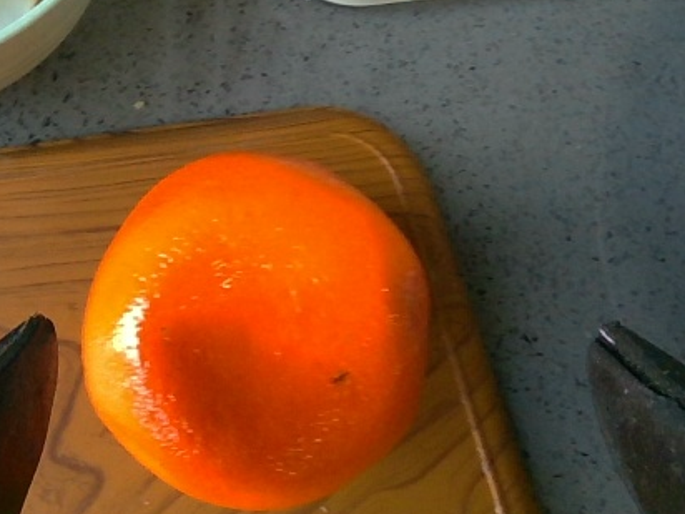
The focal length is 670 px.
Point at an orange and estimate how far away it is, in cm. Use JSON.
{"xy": [256, 320], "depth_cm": 11.8}
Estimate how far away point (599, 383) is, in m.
0.10
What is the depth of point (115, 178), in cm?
18.7
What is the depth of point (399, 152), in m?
0.20
